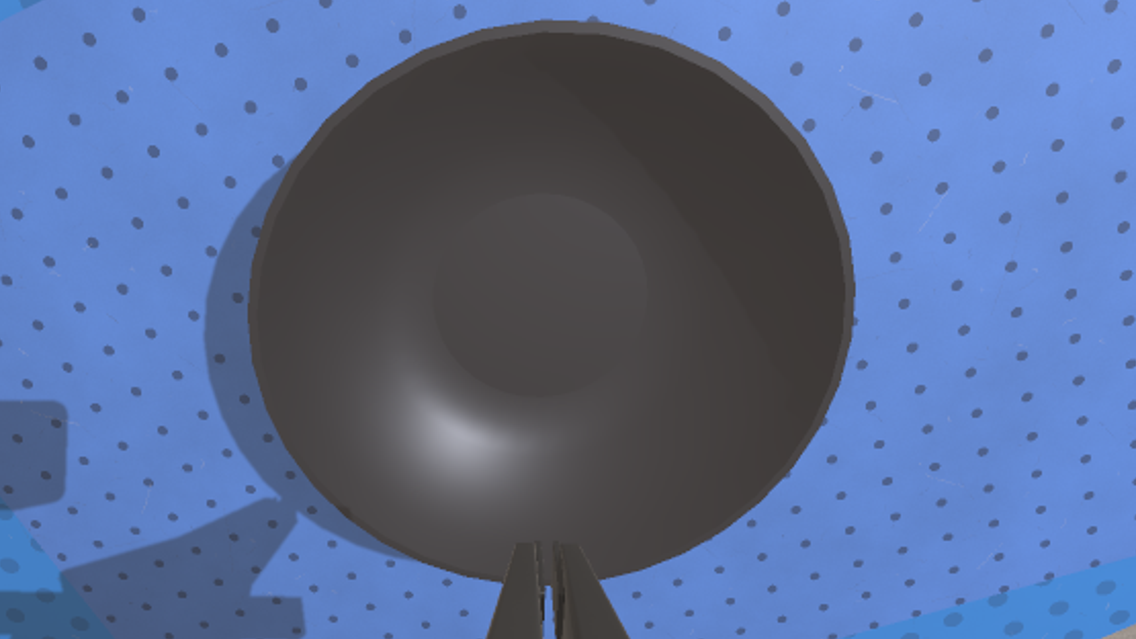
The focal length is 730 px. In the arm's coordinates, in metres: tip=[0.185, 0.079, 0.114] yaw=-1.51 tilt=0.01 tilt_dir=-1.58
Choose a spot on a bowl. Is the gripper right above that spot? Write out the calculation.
Bowl: at (551, 300)
Where the gripper would land: (521, 319)
Gap right in the image ≈ 0.012 m
Gap up in the image ≈ 0.008 m
Image right, in the arm's axes = (cos(yaw), sin(yaw)) = (cos(-1.51), sin(-1.51)) = (0.061, -0.998)
Image up, in the arm's axes = (-sin(yaw), cos(yaw)) = (0.998, 0.061)
Move = gap right × image right + gap up × image up = 0.012 × (0.061, -0.998) + 0.008 × (0.998, 0.061) = (0.009, -0.011) m
New position = tip + move = (0.185, 0.079) + (0.009, -0.011) = (0.194, 0.068) m
Length of the move = √(0.009² + (-0.011)²) = 0.014 m
Lined up (within 0.02 m)? 0.014 < 0.02, so yes
